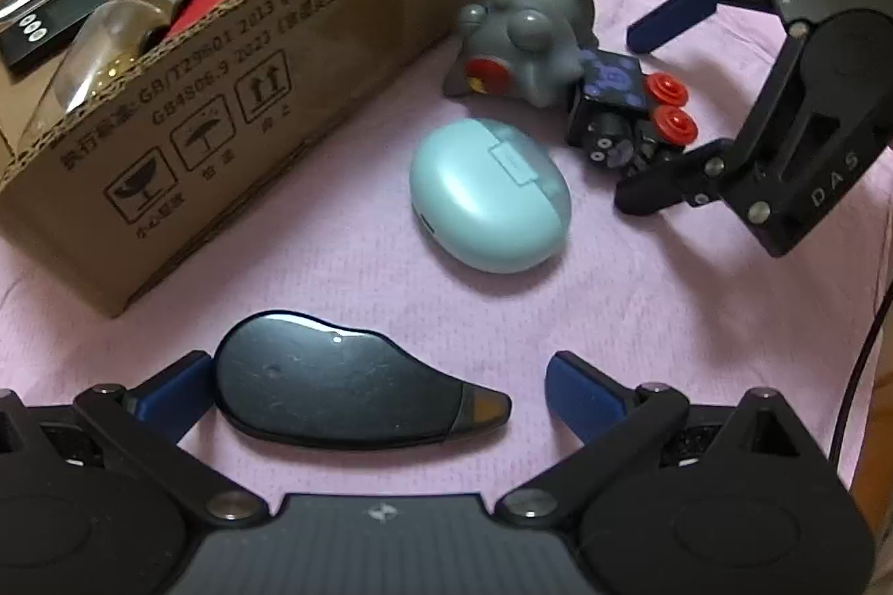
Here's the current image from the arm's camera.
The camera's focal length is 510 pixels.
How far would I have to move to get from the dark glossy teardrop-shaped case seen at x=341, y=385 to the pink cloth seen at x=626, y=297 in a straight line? They're about 0.101 m apart.
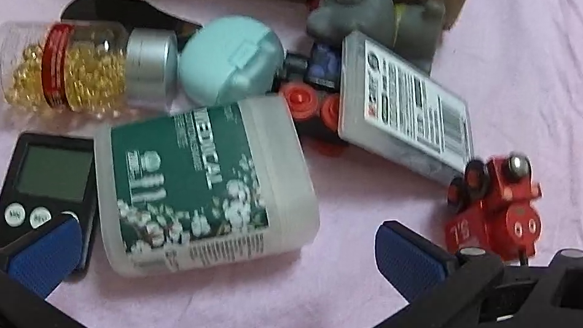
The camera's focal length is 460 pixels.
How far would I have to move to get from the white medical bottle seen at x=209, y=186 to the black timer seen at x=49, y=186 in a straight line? They're about 0.085 m apart.
